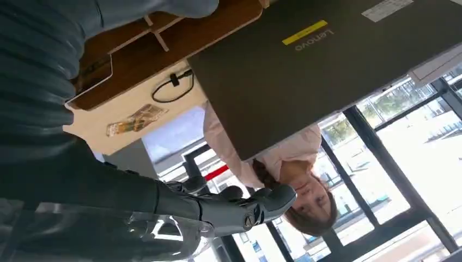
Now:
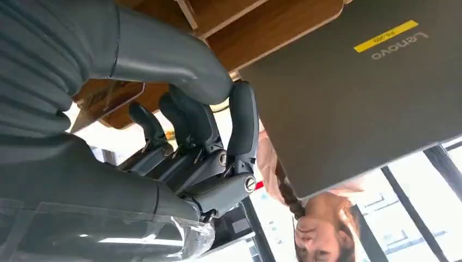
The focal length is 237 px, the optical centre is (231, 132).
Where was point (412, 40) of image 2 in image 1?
[323, 36]
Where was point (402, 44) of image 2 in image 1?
[316, 38]
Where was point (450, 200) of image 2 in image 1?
[380, 173]
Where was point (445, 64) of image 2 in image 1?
[343, 53]
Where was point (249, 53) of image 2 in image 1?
[195, 45]
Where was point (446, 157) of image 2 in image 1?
[376, 138]
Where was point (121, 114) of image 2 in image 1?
[91, 96]
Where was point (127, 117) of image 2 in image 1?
[96, 98]
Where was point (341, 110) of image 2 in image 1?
[273, 91]
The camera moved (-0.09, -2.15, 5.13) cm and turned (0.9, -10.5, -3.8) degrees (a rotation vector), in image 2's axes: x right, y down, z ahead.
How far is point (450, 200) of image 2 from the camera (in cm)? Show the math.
Same point in image 1: (380, 173)
Lens distortion: small
Without the rotation = (380, 173) rotated by (-0.9, 10.5, 3.8) degrees = (446, 196)
Disparity in x = 446 − 450 = -4 px, too small to triangulate
Depth ≈ 264.3 cm
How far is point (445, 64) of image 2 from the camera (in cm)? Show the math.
Same point in image 1: (343, 53)
Lens distortion: small
Without the rotation = (343, 53) rotated by (-0.9, 10.5, 3.8) degrees = (407, 58)
Disparity in x = 407 − 445 = -38 px
Pixels from centre = 407 − 231 = 176 px
Depth = (focal length × move right − pixels from centre × move ahead) ÷ disparity = (237 × (-0.09) − 176 × 5.13) ÷ (-38) = (-21.33 − 902.88) ÷ (-38) = -924.21 ÷ (-38) = 24.3 cm
